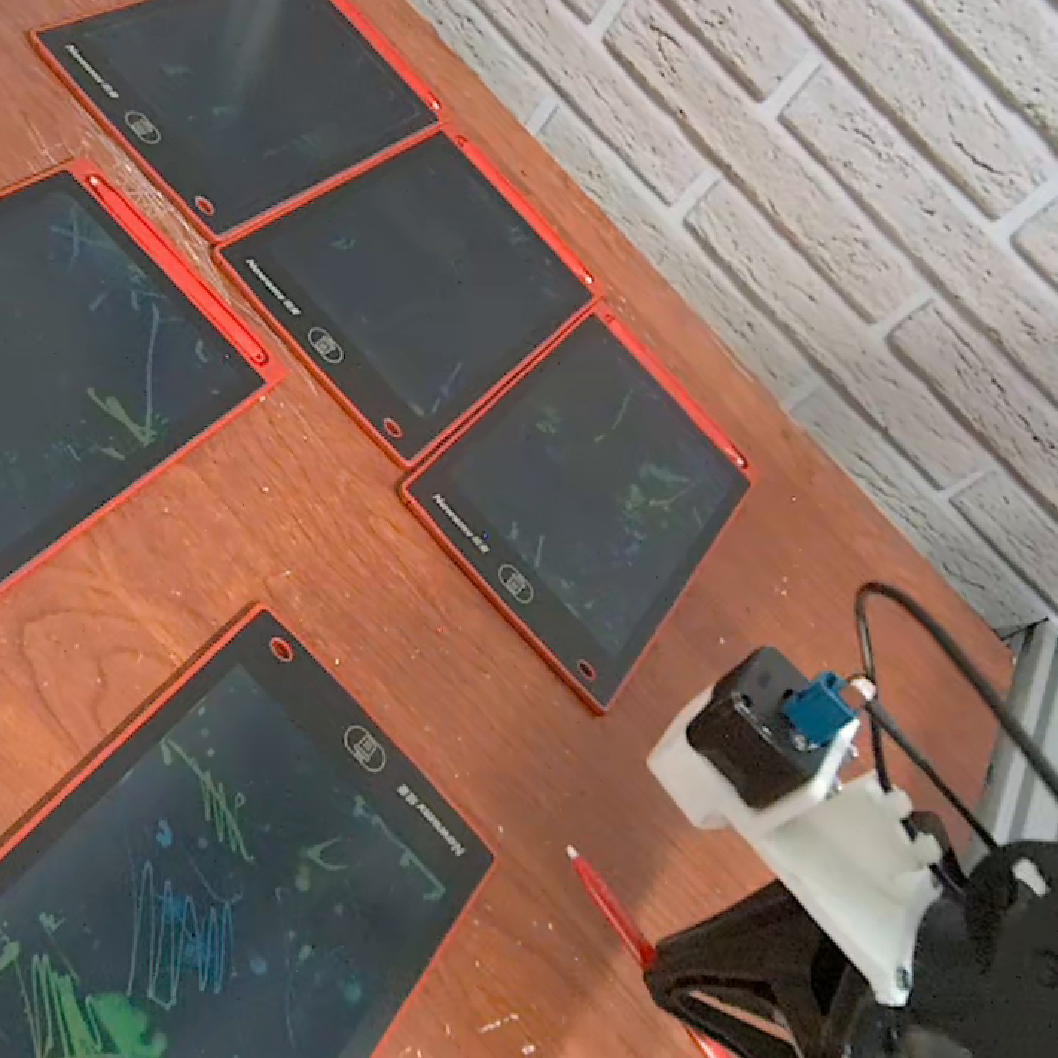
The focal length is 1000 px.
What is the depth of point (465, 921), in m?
0.40
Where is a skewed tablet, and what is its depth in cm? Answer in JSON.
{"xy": [241, 84], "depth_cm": 56.3}
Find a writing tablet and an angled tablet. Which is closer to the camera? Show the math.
Writing tablet: pixel (133, 1014), depth ~ 33.4 cm
Angled tablet: pixel (579, 493), depth ~ 53.2 cm
Depths: 33.4 < 53.2
Closer: writing tablet
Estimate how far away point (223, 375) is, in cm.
46.7
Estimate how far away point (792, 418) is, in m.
0.64
